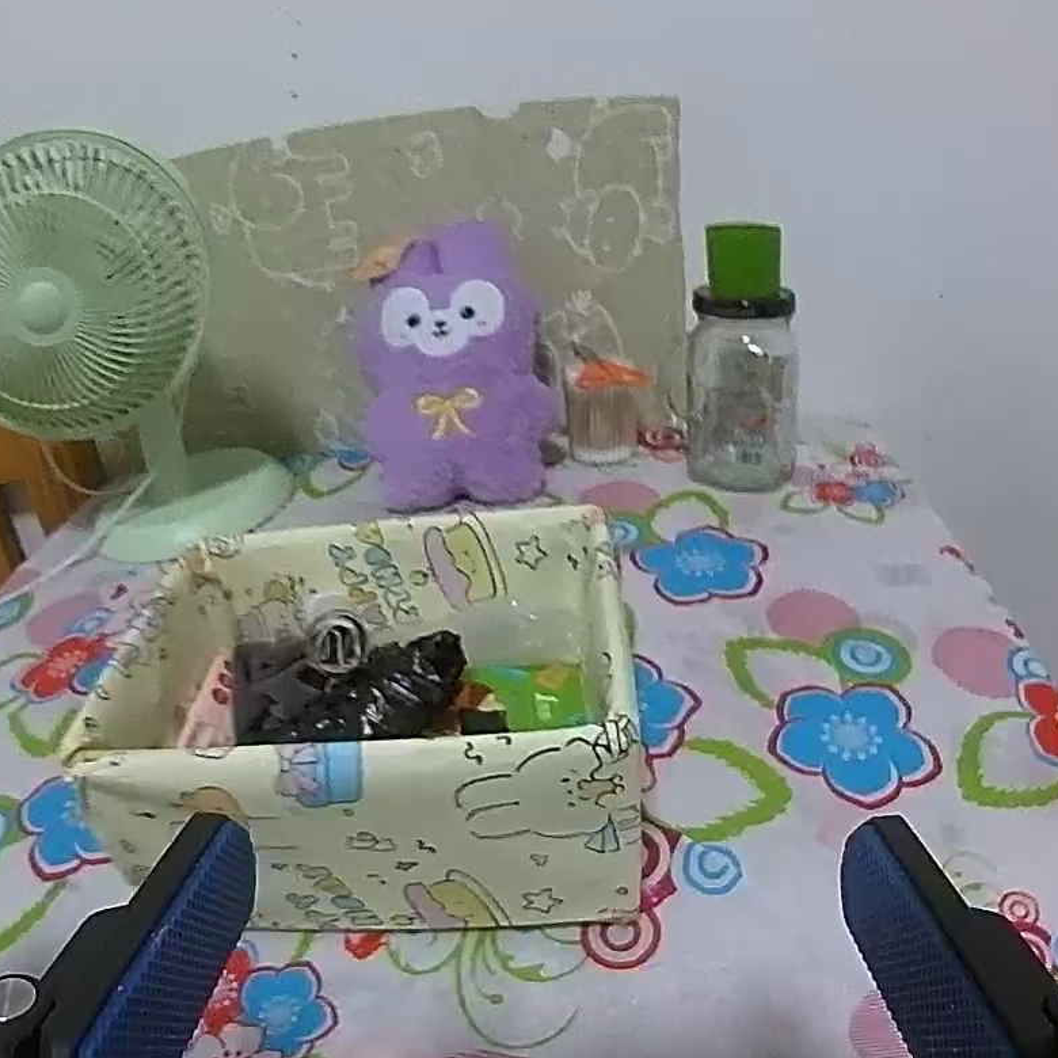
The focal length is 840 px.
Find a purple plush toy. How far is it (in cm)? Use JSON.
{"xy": [457, 419], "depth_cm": 57.1}
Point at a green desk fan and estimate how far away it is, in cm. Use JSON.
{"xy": [65, 285], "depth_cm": 42.8}
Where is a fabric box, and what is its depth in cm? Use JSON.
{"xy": [451, 830], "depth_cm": 25.5}
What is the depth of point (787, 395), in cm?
55.3
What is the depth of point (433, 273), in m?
0.59
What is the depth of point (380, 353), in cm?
58.8
